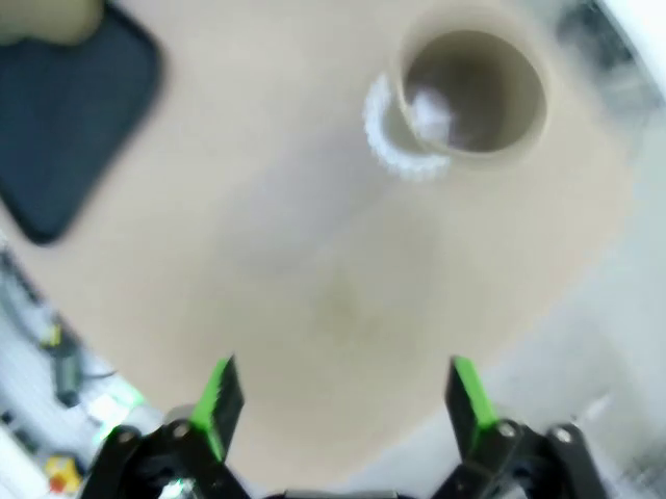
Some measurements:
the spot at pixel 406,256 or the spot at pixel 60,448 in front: the spot at pixel 406,256
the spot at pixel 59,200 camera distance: 33.1 cm
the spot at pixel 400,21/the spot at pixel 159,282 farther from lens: the spot at pixel 159,282
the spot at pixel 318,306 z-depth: 35.7 cm
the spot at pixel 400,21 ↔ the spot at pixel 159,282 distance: 34.5 cm
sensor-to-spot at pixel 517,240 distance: 34.1 cm
